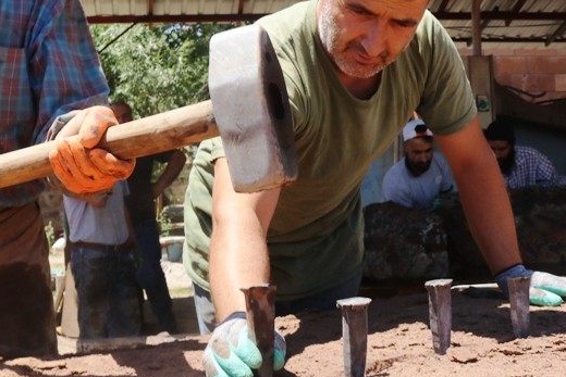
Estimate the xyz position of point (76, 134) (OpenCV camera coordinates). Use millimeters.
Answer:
(-416, -110, 2300)

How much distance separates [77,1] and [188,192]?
0.69m

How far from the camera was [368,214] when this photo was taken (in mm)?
6485

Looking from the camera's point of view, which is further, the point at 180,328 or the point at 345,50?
the point at 180,328

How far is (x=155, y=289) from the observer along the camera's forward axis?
26.1 ft

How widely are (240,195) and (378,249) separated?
3.89 meters

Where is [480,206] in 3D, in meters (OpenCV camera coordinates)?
(0.53, 0.05, 3.10)

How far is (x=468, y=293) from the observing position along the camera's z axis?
10.6 ft

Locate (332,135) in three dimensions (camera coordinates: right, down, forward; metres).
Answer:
(0.12, -0.13, 2.76)

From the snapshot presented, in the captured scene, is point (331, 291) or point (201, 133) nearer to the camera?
point (201, 133)

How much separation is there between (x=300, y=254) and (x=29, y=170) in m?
0.95

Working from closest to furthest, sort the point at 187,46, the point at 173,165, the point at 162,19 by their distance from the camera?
the point at 173,165 < the point at 162,19 < the point at 187,46

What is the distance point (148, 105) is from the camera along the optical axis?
20.1 metres

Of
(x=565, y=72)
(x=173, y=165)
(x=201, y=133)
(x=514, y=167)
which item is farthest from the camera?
(x=565, y=72)

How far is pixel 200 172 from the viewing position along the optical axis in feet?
10.1

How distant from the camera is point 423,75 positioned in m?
2.89

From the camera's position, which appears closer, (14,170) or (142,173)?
(14,170)

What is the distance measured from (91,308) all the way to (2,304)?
4.67 metres

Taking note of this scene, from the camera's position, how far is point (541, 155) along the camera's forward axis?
24.5ft

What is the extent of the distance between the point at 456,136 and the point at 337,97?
1.55ft

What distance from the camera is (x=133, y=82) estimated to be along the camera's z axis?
66.1 feet

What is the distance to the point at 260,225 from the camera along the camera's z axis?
2.54 metres

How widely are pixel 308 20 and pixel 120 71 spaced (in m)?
18.2
